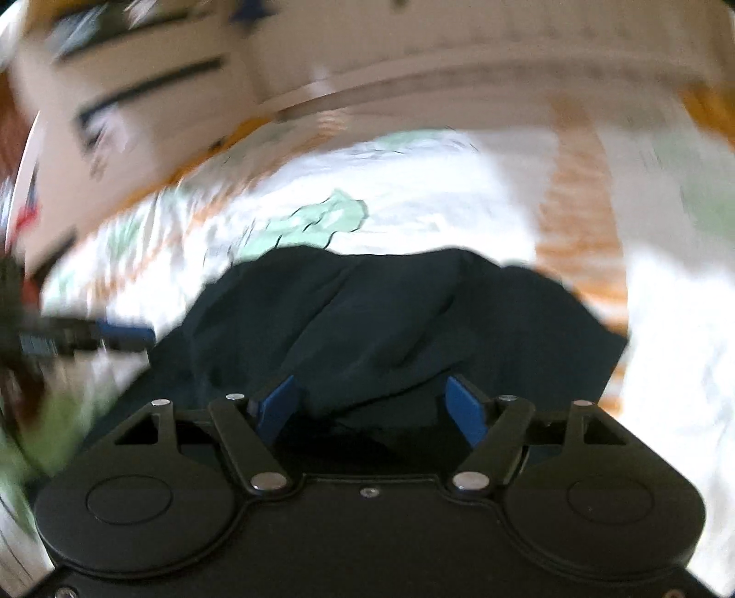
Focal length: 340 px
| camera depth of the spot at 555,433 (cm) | 8 |
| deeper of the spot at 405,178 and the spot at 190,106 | spot at 190,106 |
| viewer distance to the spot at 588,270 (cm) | 27 |
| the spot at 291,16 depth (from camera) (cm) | 95 |
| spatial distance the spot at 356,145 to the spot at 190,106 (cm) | 75 |
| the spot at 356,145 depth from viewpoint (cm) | 88 |
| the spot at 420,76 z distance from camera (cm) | 94 |
